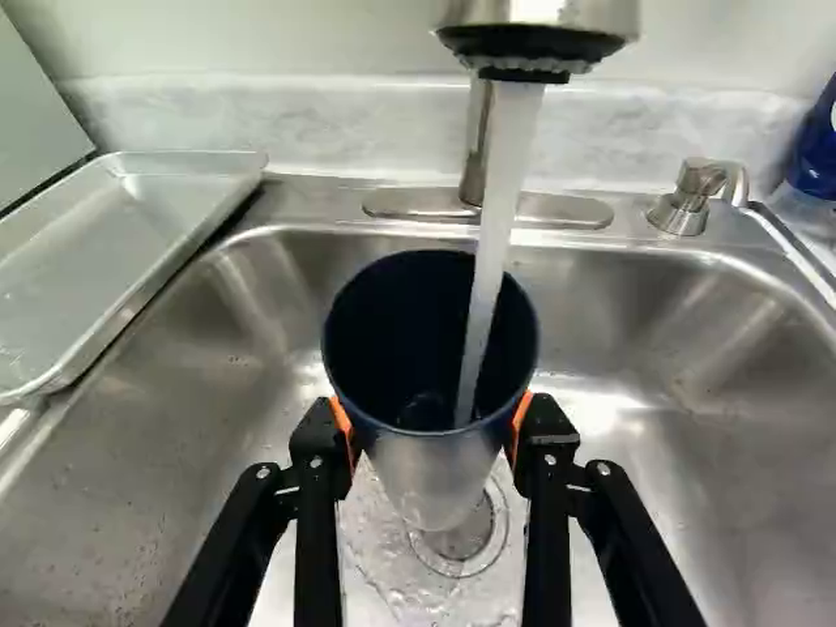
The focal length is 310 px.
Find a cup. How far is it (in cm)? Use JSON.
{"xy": [393, 338], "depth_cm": 15.5}
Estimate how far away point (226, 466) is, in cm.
33.1
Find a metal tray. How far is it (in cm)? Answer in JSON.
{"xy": [97, 242], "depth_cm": 30.0}
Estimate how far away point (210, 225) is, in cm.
28.6
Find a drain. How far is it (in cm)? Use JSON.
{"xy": [460, 551], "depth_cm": 31.7}
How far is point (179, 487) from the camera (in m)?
0.28
